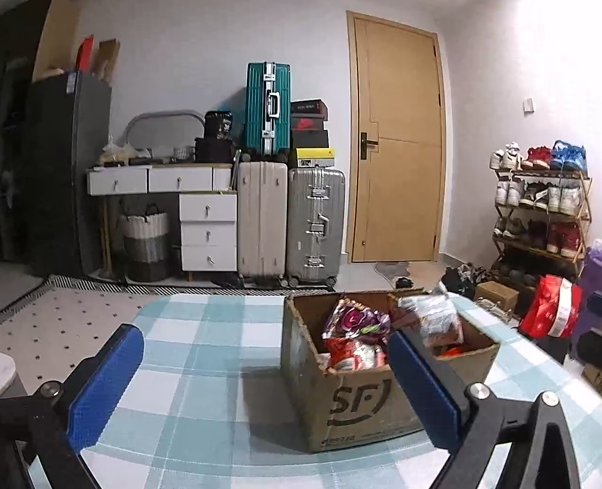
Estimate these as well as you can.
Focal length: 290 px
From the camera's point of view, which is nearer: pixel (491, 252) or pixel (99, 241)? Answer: pixel (99, 241)
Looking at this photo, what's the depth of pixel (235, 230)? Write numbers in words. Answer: two hundred four centimetres
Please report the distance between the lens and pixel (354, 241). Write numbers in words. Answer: two hundred ninety-seven centimetres
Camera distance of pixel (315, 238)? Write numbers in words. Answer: two hundred thirteen centimetres
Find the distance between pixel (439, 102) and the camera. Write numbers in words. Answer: two hundred eighty centimetres
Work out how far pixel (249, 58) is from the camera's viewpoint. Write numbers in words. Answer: two hundred twenty-four centimetres
